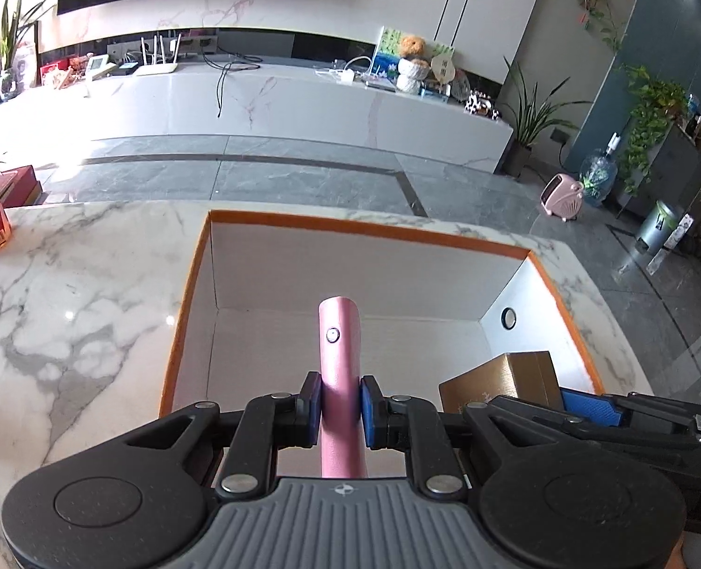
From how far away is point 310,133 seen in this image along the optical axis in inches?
59.79

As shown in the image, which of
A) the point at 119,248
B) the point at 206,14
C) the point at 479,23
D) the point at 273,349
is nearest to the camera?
the point at 273,349

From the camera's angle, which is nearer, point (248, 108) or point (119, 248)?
point (119, 248)

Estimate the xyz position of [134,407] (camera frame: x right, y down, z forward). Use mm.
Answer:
(-178, 100, 236)

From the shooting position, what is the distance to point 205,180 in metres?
1.17

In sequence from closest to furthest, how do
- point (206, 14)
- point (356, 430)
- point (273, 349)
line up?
1. point (356, 430)
2. point (273, 349)
3. point (206, 14)

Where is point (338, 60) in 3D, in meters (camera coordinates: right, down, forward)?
(-0.058, -1.151, 1.532)

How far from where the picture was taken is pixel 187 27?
3.905 feet

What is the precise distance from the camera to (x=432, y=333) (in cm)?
36.2

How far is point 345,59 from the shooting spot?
1.53 meters

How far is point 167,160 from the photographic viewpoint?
122.0 centimetres

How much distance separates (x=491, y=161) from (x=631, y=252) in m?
1.23

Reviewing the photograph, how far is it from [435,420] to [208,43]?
71.23 inches

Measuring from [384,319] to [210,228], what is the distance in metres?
0.20

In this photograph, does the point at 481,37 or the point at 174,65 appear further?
the point at 481,37

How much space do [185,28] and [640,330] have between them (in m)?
2.60

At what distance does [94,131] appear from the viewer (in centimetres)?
122.0

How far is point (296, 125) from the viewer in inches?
58.22

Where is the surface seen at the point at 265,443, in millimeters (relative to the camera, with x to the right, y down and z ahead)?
(-19, 36, 72)

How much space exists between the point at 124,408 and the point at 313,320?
7.70 inches

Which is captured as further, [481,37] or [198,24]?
[481,37]

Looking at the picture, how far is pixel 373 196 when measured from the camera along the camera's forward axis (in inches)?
51.97

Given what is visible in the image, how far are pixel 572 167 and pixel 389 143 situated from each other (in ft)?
5.04
